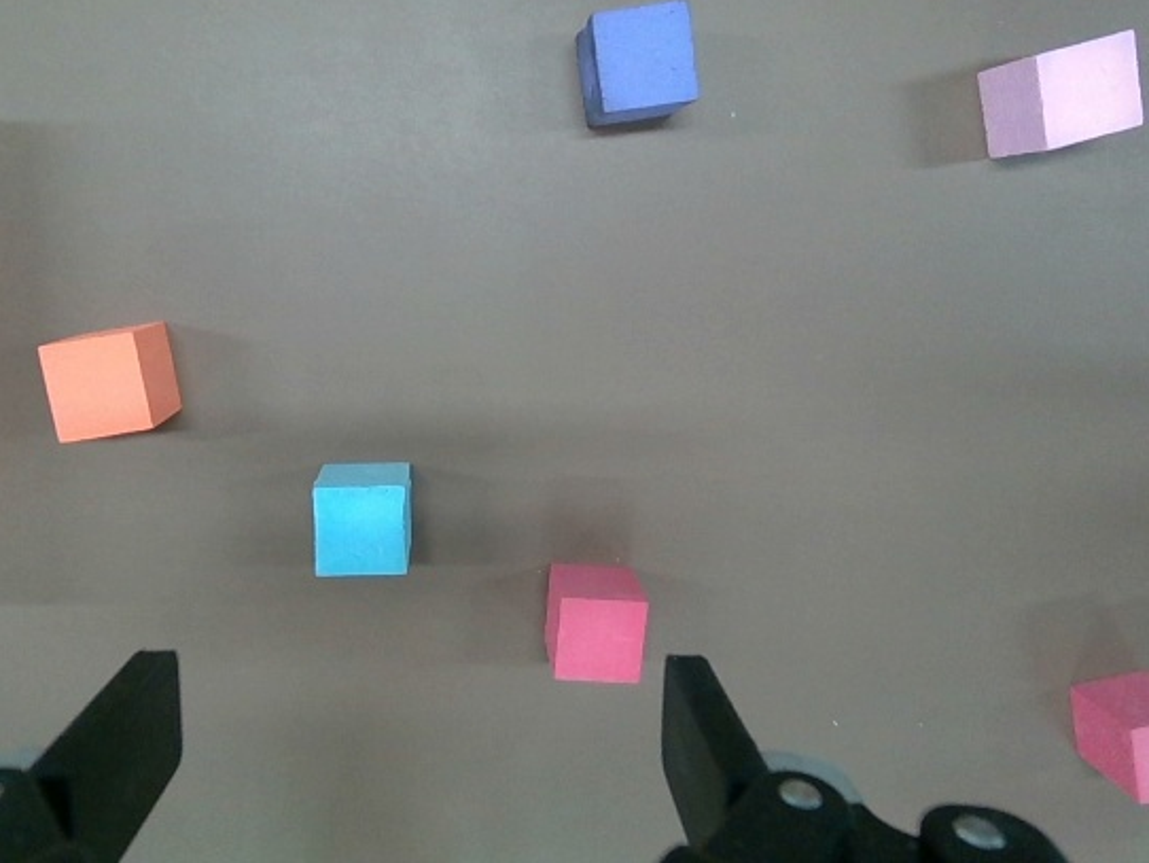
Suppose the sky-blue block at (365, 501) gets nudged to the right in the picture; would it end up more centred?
yes
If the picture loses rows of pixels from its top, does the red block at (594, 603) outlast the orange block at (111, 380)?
yes
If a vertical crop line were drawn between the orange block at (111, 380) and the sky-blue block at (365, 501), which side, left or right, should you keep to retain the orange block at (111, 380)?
left
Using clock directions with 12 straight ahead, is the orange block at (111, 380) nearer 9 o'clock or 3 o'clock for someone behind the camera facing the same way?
9 o'clock
